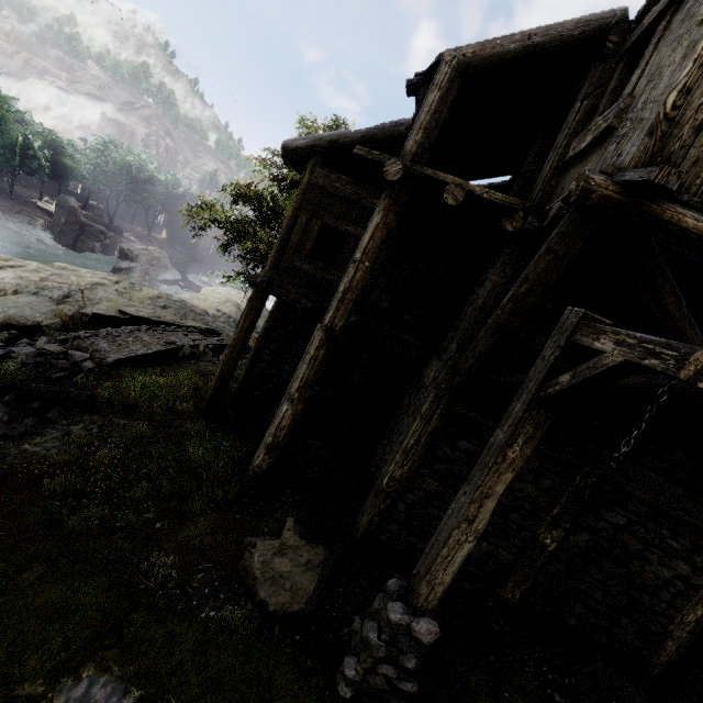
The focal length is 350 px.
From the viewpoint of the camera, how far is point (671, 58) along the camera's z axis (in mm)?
3004

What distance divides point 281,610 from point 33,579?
113 inches

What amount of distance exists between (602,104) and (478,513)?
5.29 m

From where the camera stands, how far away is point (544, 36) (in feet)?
16.3

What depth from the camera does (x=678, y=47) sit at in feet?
9.80

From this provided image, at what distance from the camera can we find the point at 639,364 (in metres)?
2.28

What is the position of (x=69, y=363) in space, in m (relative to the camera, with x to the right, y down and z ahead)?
(-8.47, 0.35, 10.56)

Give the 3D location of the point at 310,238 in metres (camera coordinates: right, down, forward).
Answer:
(-1.00, -2.73, 8.51)

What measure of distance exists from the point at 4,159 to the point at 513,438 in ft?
182

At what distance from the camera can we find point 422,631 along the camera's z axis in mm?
3756

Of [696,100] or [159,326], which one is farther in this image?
[159,326]

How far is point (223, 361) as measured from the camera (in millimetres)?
9234

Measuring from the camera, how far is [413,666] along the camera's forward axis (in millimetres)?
3758

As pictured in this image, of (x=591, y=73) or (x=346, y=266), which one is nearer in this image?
(x=591, y=73)

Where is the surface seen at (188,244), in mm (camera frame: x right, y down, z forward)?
(-31150, -20452, 67125)

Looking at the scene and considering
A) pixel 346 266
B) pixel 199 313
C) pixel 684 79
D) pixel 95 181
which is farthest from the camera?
pixel 95 181

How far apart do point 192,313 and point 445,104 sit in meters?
19.9

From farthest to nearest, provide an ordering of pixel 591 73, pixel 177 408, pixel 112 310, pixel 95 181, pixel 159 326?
pixel 95 181 > pixel 159 326 > pixel 112 310 > pixel 177 408 > pixel 591 73

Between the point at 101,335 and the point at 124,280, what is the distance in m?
9.10

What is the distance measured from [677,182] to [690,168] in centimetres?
59

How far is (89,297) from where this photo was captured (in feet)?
59.7

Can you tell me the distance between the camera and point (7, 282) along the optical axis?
15.8 metres

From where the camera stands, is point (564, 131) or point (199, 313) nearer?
point (564, 131)
